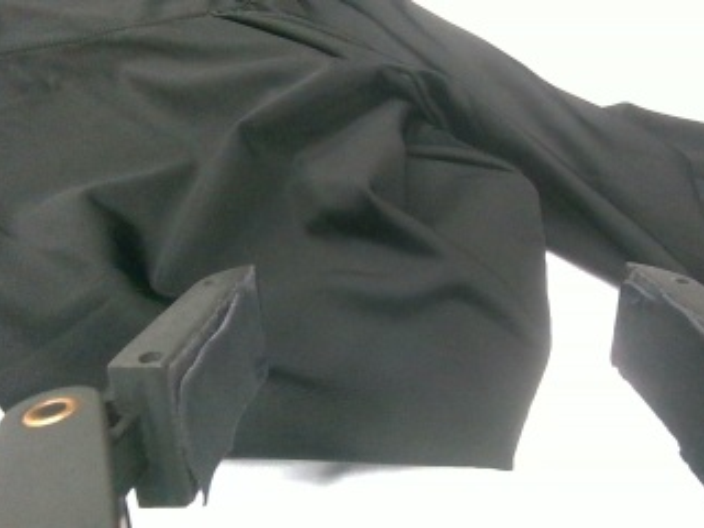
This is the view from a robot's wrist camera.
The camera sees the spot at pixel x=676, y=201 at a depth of 22 centimeters.
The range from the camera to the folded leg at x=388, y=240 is 18 centimeters.
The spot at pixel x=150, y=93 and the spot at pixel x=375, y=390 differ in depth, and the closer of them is the spot at pixel x=375, y=390.
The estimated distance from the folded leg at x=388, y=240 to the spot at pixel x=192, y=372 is 12 centimeters.
